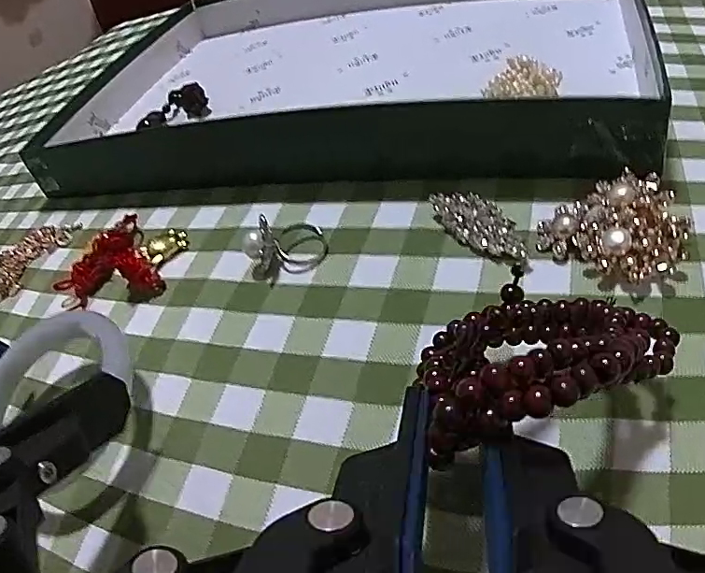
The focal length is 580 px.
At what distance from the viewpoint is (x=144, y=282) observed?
21.6 cm

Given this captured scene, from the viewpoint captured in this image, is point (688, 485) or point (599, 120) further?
point (599, 120)

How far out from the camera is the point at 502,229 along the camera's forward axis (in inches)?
7.31

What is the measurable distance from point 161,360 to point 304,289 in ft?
0.188

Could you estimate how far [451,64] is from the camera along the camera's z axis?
0.938ft

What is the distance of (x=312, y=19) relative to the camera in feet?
1.294

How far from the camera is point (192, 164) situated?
252 millimetres

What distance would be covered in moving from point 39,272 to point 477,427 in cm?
24.5

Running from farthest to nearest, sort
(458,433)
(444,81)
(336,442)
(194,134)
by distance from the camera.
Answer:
(444,81), (194,134), (336,442), (458,433)

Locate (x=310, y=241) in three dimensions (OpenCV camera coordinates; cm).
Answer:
(-1.6, -1.7, 21.5)

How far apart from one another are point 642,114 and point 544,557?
0.511ft

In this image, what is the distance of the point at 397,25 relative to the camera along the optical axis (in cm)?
34.2

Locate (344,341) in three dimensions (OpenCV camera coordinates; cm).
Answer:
(-0.3, 1.7, 17.7)

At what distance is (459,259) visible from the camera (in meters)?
0.187

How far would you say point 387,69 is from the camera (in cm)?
29.8

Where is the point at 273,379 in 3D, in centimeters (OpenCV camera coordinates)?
(-2.5, 2.8, 17.4)

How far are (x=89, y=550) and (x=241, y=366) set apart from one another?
0.078 m

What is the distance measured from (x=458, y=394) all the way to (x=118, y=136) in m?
0.218

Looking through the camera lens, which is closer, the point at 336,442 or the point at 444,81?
the point at 336,442

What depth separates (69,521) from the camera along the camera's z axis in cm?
15.5

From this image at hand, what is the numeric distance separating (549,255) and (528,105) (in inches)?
2.05

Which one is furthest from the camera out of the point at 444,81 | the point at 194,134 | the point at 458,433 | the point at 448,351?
the point at 444,81

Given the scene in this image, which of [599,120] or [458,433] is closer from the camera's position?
[458,433]
